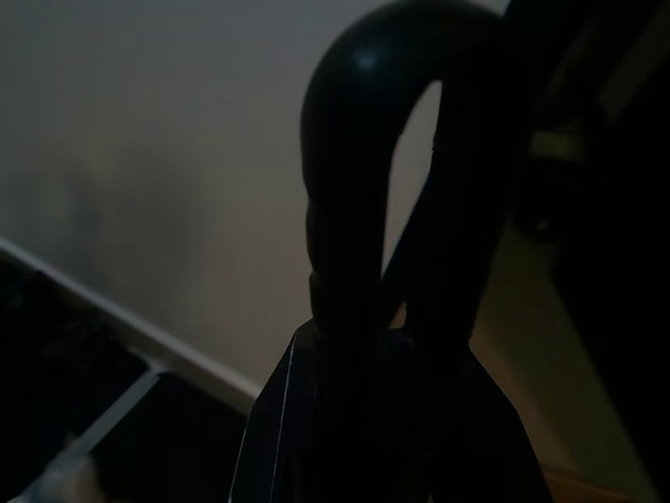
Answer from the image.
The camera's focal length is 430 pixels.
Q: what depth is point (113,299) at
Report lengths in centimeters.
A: 72.6
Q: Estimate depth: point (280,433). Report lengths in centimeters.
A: 6.3
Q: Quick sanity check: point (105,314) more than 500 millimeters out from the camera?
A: Yes
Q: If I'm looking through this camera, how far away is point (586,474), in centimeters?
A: 79.7
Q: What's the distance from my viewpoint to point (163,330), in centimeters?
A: 71.4
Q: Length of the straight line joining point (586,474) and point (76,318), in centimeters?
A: 98.3
